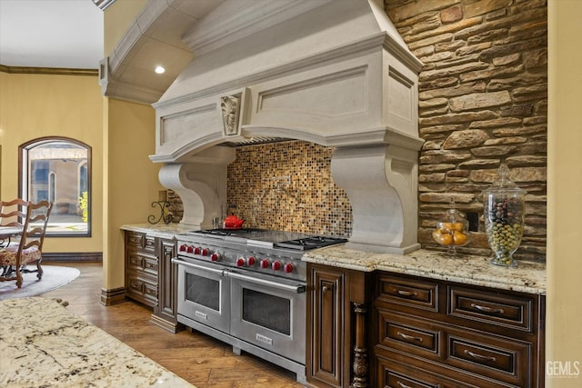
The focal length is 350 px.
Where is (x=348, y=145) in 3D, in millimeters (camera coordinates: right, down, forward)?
(378, -315, 2305)

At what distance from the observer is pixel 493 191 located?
79.4 inches

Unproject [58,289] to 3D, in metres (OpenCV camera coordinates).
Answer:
(-3.17, 1.30, 4.80)

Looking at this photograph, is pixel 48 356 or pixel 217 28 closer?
pixel 48 356

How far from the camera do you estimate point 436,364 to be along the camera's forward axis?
1.89 m

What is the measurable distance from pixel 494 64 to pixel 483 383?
74.1 inches

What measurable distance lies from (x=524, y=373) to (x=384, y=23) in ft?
7.02

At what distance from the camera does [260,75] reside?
2754mm

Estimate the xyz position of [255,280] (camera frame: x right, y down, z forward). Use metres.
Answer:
(-0.27, 0.65, 2.65)

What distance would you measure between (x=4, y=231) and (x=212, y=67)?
143 inches

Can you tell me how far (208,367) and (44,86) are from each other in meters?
6.55

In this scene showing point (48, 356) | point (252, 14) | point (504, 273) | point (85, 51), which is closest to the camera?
point (48, 356)

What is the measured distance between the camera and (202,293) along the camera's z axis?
3.15m

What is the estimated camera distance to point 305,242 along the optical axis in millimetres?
2688

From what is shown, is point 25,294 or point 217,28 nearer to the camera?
point 217,28

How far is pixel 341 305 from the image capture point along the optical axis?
2189 mm

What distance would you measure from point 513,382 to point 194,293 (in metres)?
2.49

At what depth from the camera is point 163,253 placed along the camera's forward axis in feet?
11.7

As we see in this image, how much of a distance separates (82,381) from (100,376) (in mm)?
33

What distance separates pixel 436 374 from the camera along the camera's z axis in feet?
6.21

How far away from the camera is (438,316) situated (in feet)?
6.18

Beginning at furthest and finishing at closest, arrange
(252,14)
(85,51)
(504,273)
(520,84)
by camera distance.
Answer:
1. (85,51)
2. (252,14)
3. (520,84)
4. (504,273)

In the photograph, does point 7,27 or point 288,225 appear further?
point 7,27
